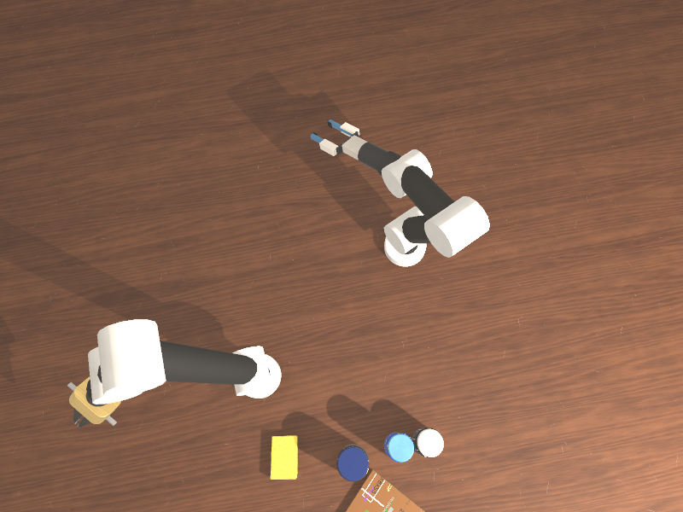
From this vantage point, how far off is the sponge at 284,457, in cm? roughly 105.5 cm
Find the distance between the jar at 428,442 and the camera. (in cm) roughly 98.9 cm
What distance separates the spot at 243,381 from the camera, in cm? roughly 96.6 cm
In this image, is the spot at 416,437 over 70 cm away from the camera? yep
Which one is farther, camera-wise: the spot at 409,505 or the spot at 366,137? the spot at 366,137
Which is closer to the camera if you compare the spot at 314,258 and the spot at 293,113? the spot at 314,258
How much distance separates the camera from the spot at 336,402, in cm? roughly 112.2 cm
